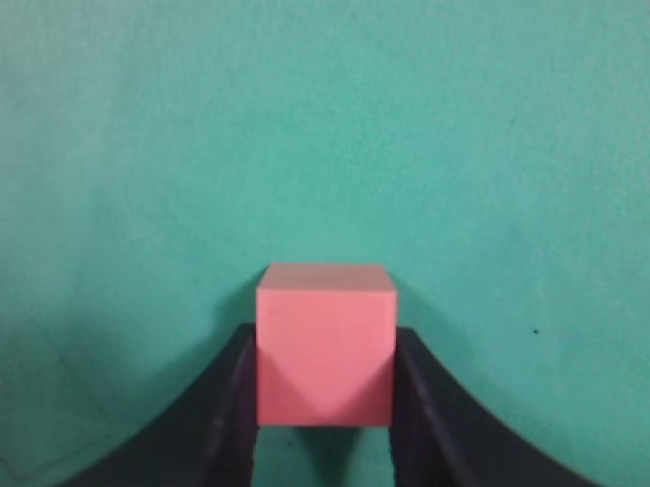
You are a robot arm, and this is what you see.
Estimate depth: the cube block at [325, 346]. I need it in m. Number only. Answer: 0.107
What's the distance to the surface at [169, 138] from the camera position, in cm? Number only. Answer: 13.6
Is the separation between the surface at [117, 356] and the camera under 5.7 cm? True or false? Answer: false
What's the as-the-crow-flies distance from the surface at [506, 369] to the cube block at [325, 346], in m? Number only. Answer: 0.069
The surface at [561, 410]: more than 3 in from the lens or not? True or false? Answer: true
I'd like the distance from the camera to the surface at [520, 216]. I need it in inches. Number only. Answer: 5.7
